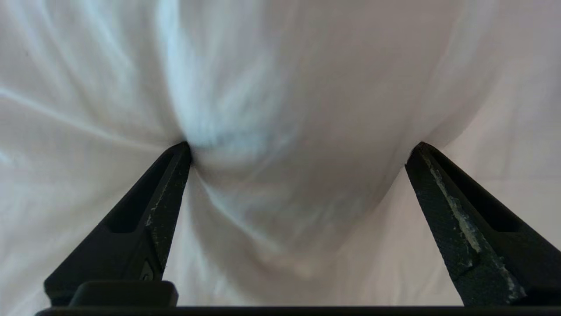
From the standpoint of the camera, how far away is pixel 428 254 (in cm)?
19.5

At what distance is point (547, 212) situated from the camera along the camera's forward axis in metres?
0.157

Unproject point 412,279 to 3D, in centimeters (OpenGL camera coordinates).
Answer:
(9.9, -9.0, -20.8)

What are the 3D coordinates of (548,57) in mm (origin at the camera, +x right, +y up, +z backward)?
(141, 54, -145)

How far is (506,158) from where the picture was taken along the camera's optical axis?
161mm

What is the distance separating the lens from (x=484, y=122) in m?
0.160

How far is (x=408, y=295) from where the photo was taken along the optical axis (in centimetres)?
21.4

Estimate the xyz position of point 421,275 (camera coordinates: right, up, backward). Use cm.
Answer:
(10.3, -8.5, -20.3)

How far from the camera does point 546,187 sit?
0.155 meters

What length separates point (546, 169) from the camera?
0.154 meters

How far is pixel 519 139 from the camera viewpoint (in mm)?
157

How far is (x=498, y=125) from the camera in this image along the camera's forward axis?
15.9 cm
